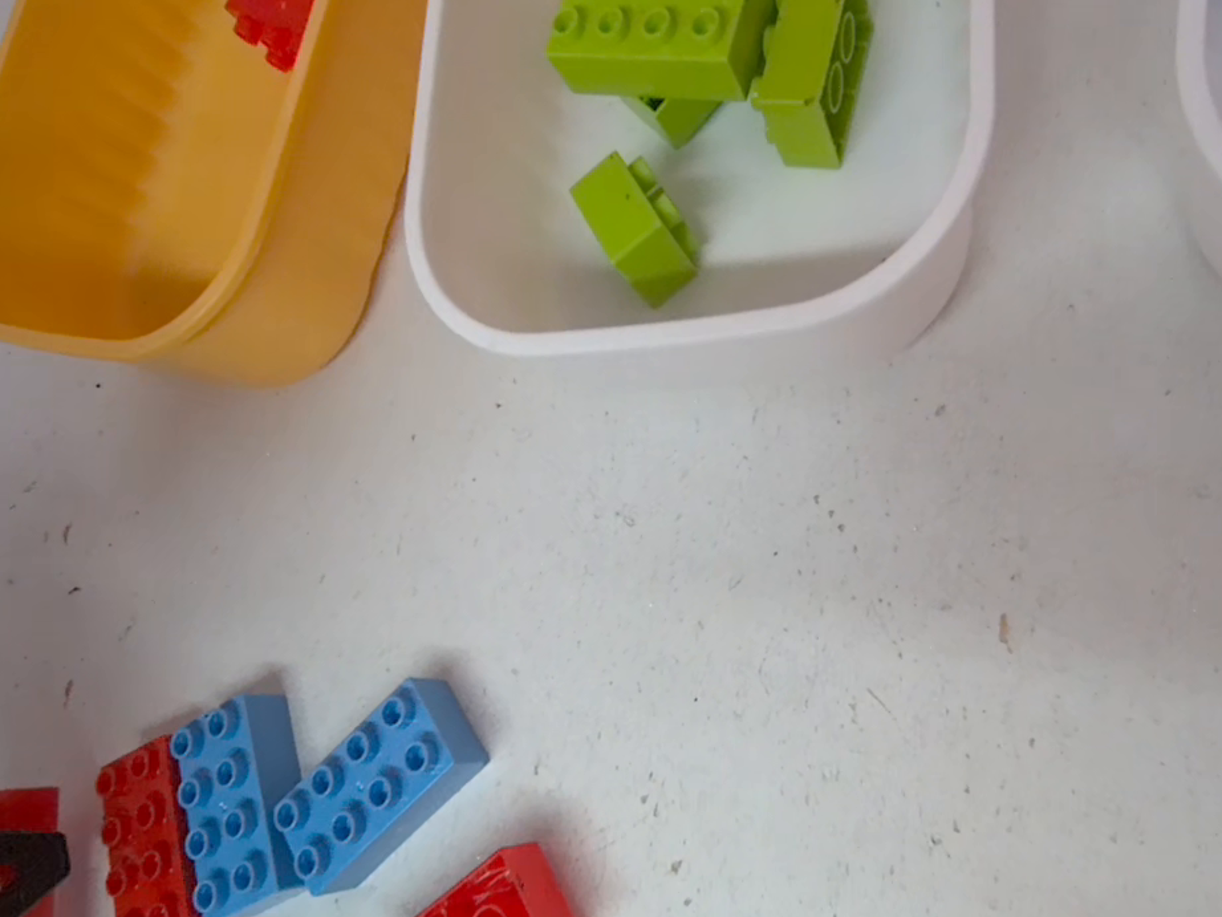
Is it the yellow-orange container or the light blue brick at pixel (390, 776) that's closer to the camera? Answer in JSON.
=> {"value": "light blue brick"}
Does the light blue brick at pixel (390, 776) stretch wider than 0.6 inches? Answer in JSON.
=> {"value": true}
dist the yellow-orange container at pixel (169, 212) to the light blue brick at pixel (390, 776) (inches)? Round it. Answer in JSON.
=> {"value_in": 11}
